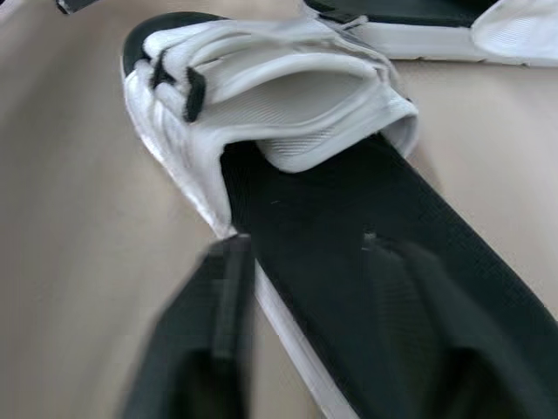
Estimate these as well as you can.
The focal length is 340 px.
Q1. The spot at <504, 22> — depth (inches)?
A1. About 9.0 inches

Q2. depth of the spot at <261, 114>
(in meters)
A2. About 0.128 meters

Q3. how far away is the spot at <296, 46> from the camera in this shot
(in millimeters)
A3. About 131 millimeters

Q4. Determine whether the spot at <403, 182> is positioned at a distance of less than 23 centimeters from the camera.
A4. Yes

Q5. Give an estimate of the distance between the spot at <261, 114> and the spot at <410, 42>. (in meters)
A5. About 0.162 meters

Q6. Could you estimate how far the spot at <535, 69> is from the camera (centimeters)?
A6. About 26.3 centimeters

